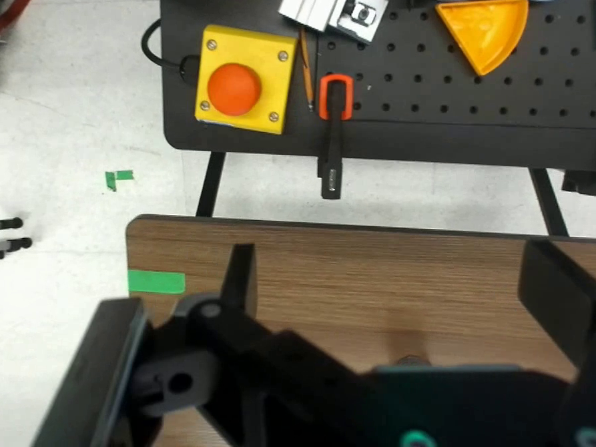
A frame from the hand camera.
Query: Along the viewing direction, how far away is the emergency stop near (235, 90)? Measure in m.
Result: 0.353 m or so.
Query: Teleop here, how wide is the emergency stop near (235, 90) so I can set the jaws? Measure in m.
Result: Best guess: 0.073 m.
